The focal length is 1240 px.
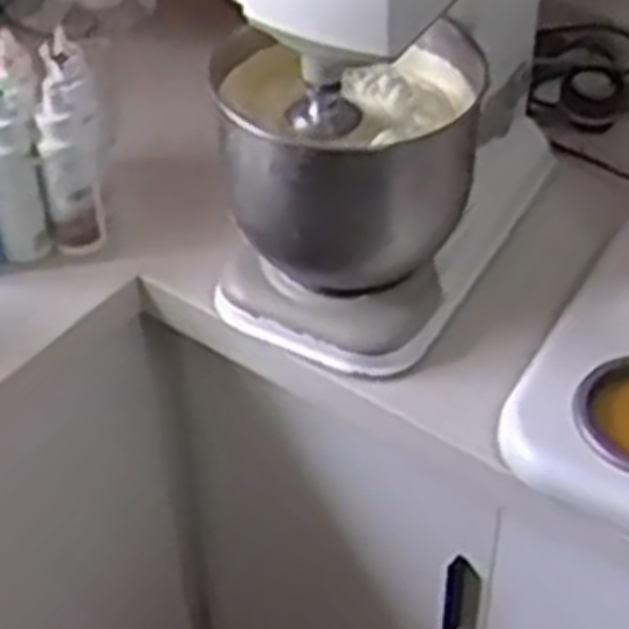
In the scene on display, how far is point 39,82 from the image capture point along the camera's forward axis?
3.736ft

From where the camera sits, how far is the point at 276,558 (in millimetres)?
1414

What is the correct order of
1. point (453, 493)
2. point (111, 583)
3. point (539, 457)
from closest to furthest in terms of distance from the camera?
point (539, 457), point (453, 493), point (111, 583)

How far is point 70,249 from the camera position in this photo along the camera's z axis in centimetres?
121.8

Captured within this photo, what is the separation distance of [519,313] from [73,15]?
70.2 cm

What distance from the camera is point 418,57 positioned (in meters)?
1.090

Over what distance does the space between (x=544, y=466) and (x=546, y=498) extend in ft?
0.134

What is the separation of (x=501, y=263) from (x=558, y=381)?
0.142m

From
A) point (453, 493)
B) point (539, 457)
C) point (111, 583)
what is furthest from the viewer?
point (111, 583)

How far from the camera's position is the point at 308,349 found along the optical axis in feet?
3.636

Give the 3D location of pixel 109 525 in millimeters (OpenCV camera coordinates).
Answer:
(-239, 246, 1473)

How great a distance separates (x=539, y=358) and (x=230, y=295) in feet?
0.943

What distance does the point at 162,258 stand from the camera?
1208 millimetres

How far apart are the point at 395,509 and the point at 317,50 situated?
0.477 m

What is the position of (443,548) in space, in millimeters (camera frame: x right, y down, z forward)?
(124, 224, 1197)

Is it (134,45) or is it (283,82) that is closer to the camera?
(283,82)

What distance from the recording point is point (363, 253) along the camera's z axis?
1.027m

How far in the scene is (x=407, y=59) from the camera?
43.42 inches

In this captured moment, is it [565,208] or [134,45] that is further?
[134,45]

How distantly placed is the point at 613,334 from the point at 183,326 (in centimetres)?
40.9

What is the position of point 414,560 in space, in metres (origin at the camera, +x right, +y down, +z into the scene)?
(0.101, 0.245, 1.243)

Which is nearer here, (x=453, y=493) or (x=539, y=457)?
(x=539, y=457)

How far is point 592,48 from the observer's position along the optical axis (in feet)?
4.800
